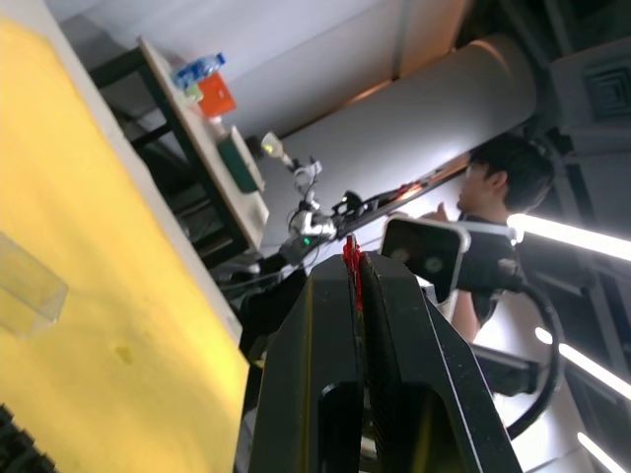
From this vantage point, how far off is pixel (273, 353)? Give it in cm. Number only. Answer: 6.4
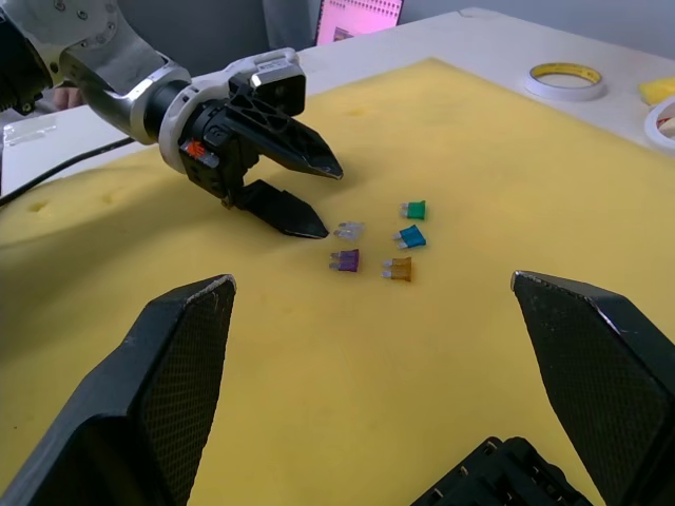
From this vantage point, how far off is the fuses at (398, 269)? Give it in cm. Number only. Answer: 26.8
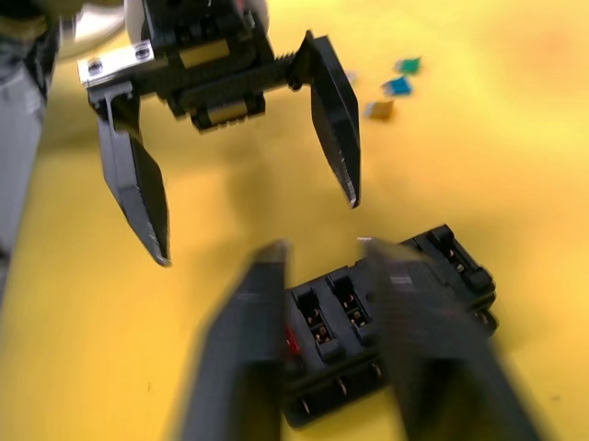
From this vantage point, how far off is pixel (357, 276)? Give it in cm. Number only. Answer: 14.3
